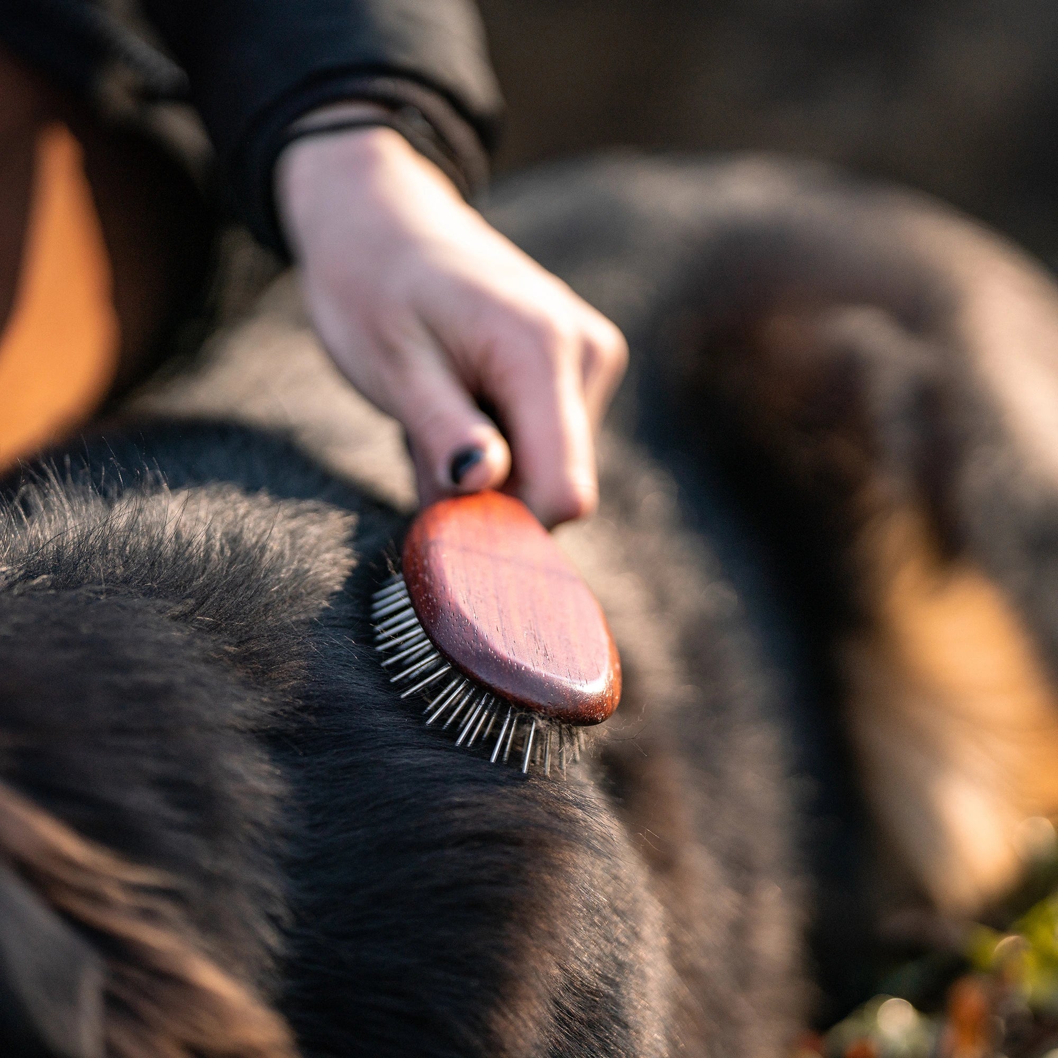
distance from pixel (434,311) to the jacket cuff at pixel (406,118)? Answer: 116 mm
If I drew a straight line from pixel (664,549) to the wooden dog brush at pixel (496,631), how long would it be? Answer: 329 mm
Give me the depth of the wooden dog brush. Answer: 471 mm
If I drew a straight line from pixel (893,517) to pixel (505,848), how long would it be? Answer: 460 mm
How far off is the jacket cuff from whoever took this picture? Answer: 651 mm
